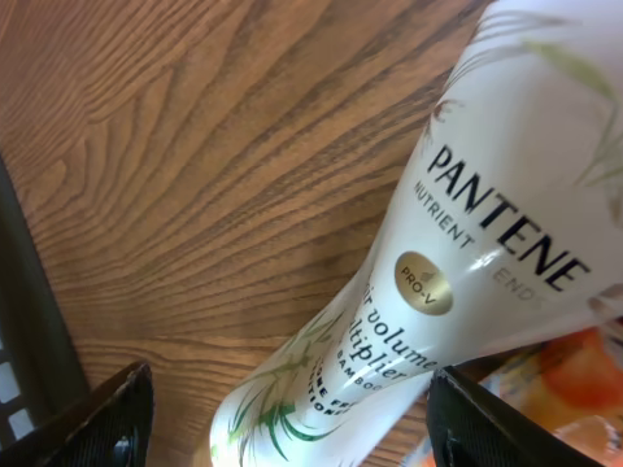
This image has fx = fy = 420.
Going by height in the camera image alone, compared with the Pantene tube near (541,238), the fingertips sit lower.
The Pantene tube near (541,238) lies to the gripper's right.
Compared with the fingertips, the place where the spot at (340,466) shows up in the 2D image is lower.
